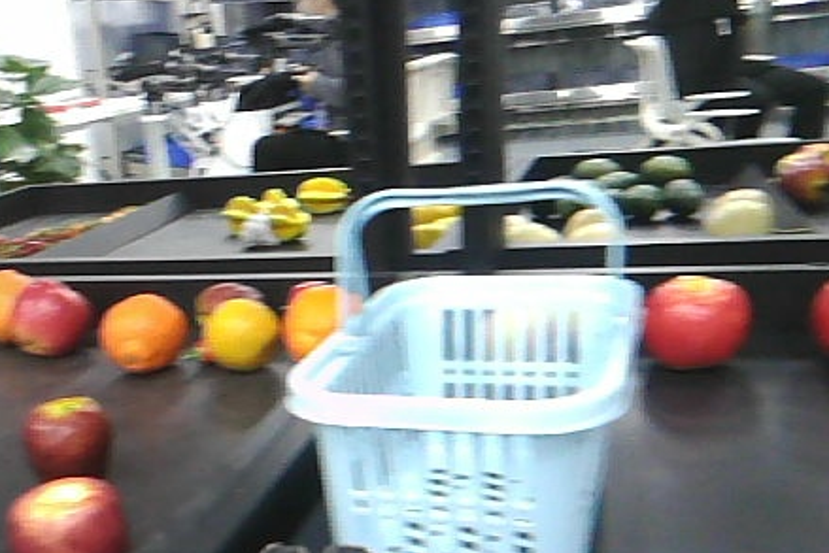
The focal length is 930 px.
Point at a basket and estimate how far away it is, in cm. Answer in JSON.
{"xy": [461, 525], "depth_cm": 54.5}
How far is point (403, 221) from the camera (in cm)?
114.8
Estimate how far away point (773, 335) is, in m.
0.980
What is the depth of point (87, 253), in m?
1.691
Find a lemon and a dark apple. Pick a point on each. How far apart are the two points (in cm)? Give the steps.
Lemon: pixel (244, 327), depth ≈ 101.0 cm
Dark apple: pixel (67, 529), depth ≈ 61.3 cm
Difference across the image ≈ 17.9 cm
Depth difference = 101.0 - 61.3 = 39.7 cm
Total distance = √(difference across the image² + depth difference²) = √(17.9² + 39.7²) = 43.5 cm
